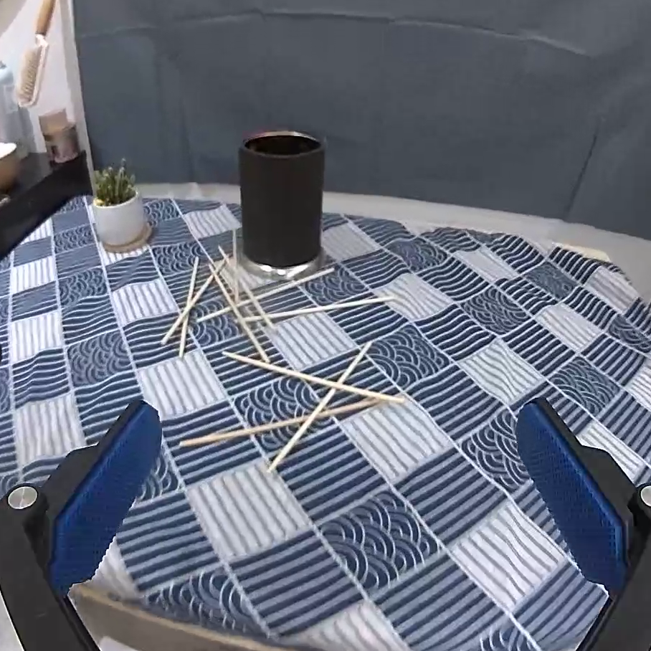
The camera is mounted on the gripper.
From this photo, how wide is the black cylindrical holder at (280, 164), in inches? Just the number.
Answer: 3.9
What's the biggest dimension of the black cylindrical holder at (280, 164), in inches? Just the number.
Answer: 7.2
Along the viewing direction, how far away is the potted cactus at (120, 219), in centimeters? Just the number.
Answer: 57.2
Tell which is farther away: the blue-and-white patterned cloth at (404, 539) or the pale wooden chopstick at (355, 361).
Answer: pale wooden chopstick
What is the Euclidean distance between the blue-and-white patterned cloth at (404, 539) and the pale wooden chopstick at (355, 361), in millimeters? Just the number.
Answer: 193
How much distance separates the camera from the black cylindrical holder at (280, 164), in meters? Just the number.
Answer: 0.485
